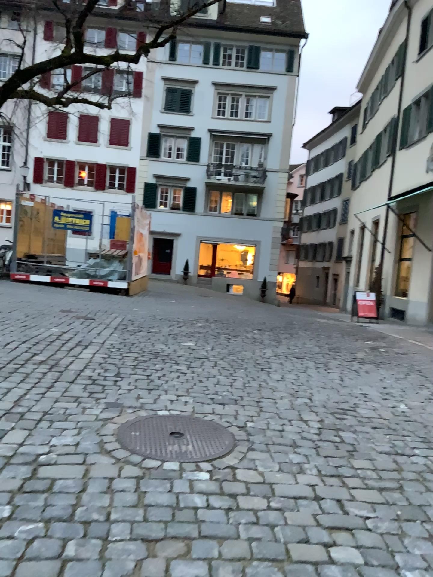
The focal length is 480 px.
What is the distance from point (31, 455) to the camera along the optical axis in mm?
2707

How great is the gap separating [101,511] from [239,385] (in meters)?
2.44

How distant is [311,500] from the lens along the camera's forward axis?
2.46 meters

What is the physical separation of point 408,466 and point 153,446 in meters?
1.60

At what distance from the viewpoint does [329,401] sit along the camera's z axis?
4242 mm

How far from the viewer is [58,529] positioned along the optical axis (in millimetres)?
2045

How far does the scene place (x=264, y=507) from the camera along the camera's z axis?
7.70 ft

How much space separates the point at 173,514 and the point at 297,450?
43.8 inches

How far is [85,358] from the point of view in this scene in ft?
16.0

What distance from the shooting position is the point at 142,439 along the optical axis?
118 inches

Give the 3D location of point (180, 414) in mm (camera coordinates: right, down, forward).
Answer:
(-260, 979, 3527)

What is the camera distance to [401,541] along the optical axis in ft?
7.22

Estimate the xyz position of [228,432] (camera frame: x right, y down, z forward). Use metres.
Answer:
(0.08, 1.02, 3.24)

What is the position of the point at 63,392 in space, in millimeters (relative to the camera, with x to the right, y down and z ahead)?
(-1218, 879, 3816)

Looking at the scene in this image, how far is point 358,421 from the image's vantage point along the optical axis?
377 cm
